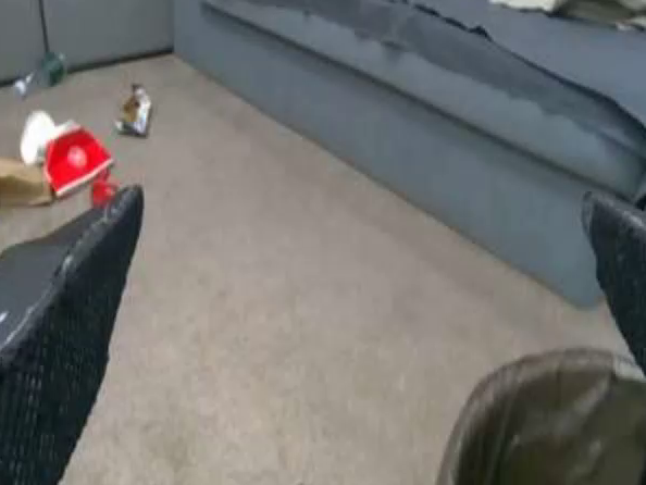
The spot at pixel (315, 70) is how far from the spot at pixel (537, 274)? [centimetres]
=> The distance is about 56.8 cm.
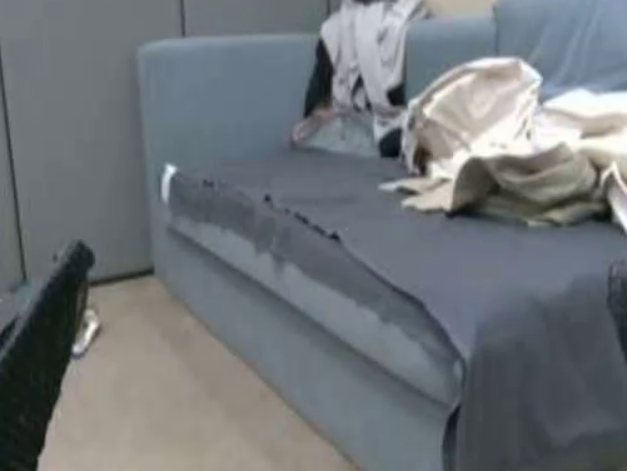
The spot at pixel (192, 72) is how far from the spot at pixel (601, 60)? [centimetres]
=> The distance is about 103.9 cm.
